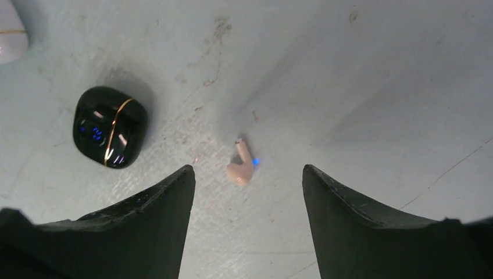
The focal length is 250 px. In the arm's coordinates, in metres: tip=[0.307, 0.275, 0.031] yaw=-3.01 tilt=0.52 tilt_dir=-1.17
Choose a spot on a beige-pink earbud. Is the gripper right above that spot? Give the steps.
Beige-pink earbud: at (240, 171)
Spot straight below the gripper: (252, 153)
Offset right in the picture ~ -0.007 m
Offset up in the picture ~ -0.010 m
Picture right, in the arm's axes = (cos(yaw), sin(yaw)) = (cos(-3.01), sin(-3.01)) = (-0.991, -0.131)
Picture up, in the arm's axes = (-sin(yaw), cos(yaw)) = (0.131, -0.991)
Move = offset right * picture right + offset up * picture up = -0.007 * (-0.991, -0.131) + (-0.010) * (0.131, -0.991) = (0.006, 0.011) m
Target = tip + move = (0.307, 0.275) + (0.006, 0.011) = (0.313, 0.286) m
Length of the move = sqrt(0.006**2 + 0.011**2) = 0.013 m
Lined up (within 0.02 m)? 0.013 < 0.02, so yes
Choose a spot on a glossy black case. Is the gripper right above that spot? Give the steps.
Glossy black case: at (110, 121)
Spot straight below the gripper: (252, 153)
Offset right in the picture ~ -0.083 m
Offset up in the picture ~ 0.028 m
Picture right, in the arm's axes = (cos(yaw), sin(yaw)) = (cos(-3.01), sin(-3.01)) = (-0.991, -0.131)
Picture up, in the arm's axes = (-sin(yaw), cos(yaw)) = (0.131, -0.991)
Move = offset right * picture right + offset up * picture up = -0.083 * (-0.991, -0.131) + 0.028 * (0.131, -0.991) = (0.086, -0.017) m
Target = tip + move = (0.307, 0.275) + (0.086, -0.017) = (0.393, 0.258) m
Length of the move = sqrt(0.086**2 + (-0.017)**2) = 0.088 m
Lined up (within 0.02 m)? 0.088 >= 0.02, so no
